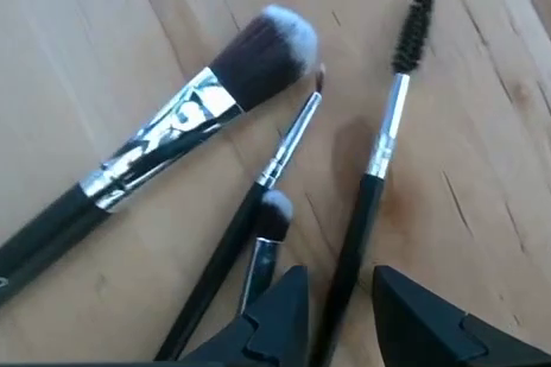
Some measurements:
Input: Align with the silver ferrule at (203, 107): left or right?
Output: left
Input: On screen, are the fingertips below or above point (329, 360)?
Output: above
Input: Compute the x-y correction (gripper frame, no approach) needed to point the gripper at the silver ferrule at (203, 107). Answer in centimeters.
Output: left: 3.9 centimeters / up: 4.7 centimeters
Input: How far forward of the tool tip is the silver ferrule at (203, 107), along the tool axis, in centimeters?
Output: approx. 1.0 centimeters
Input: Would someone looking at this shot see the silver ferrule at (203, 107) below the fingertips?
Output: no
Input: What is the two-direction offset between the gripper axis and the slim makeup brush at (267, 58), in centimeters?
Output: left: 2.2 centimeters / up: 5.9 centimeters
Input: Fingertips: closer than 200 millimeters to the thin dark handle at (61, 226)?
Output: yes
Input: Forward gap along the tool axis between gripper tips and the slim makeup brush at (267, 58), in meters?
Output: approx. 0.013 meters
